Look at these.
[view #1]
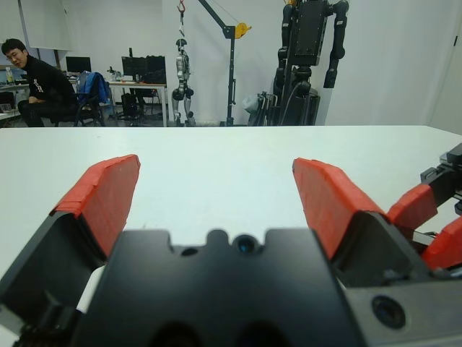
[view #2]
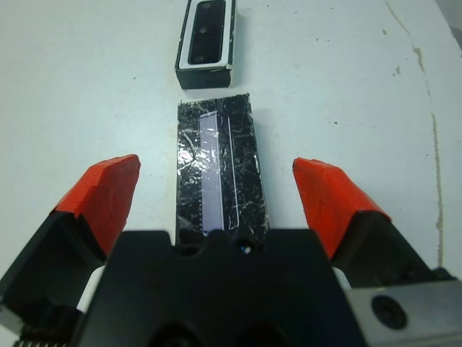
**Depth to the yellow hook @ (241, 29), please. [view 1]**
7.5 ft.

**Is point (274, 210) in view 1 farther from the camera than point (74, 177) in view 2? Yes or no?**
Yes.

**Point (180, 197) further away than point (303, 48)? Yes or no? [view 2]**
No.

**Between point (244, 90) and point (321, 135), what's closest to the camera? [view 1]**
Point (321, 135).

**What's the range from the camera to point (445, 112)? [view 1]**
7.6 ft.

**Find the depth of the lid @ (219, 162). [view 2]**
0.5 ft.

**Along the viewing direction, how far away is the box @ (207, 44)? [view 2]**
0.6 ft.

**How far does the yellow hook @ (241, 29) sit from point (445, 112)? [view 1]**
7.9 ft.

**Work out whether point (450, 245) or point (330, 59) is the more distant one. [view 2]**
Point (330, 59).

